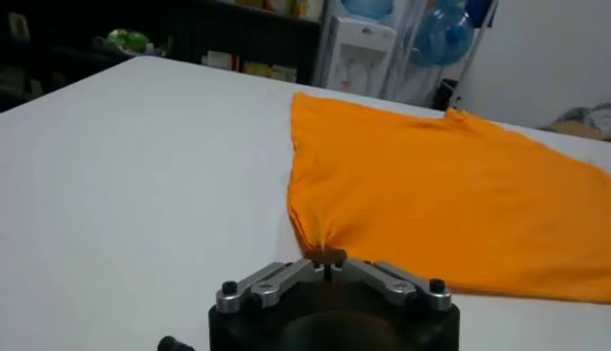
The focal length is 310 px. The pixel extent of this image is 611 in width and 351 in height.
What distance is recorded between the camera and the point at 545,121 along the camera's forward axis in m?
2.188

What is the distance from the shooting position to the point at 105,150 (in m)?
0.328

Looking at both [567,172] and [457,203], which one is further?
[567,172]

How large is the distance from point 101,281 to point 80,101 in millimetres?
321

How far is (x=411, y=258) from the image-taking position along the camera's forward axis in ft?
0.891

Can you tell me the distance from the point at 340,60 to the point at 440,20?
531 mm

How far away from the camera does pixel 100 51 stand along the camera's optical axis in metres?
1.653

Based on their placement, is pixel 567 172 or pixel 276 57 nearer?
pixel 567 172

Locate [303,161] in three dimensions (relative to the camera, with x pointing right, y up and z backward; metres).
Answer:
(-0.006, 0.020, -0.370)

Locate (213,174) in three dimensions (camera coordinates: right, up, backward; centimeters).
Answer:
(-9.9, 0.4, -32.7)

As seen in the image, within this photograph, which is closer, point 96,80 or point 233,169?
point 233,169

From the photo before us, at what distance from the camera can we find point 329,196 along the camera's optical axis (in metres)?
0.322

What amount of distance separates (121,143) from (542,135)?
2.682 ft

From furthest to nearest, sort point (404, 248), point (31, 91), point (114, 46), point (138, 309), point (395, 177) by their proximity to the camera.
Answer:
1. point (31, 91)
2. point (114, 46)
3. point (395, 177)
4. point (404, 248)
5. point (138, 309)

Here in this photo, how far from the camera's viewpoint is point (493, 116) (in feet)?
7.101

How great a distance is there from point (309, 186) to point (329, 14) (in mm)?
1638

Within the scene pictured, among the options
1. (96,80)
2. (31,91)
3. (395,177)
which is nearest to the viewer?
(395,177)

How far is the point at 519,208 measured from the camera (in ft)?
1.239

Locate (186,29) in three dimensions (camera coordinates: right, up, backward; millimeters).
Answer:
(-703, 860, -1796)

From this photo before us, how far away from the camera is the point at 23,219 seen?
23.1 centimetres

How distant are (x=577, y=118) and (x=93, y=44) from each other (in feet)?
10.055

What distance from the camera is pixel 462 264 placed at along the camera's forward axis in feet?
0.893

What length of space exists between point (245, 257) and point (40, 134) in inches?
10.88
